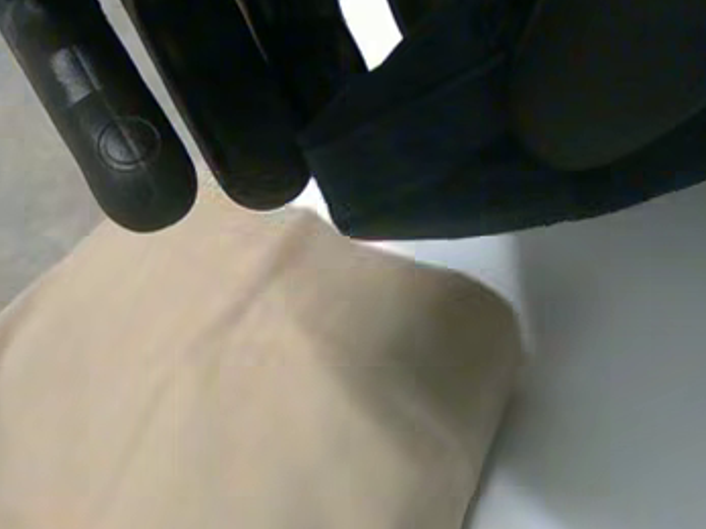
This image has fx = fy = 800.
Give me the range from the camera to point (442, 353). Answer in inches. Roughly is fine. 7 inches
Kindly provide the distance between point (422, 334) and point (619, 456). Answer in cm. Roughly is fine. 5 centimetres
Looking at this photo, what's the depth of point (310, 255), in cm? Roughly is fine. 21 centimetres
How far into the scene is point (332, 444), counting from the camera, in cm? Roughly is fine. 18 centimetres
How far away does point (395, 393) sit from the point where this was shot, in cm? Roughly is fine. 18 centimetres
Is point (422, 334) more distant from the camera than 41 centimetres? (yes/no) No
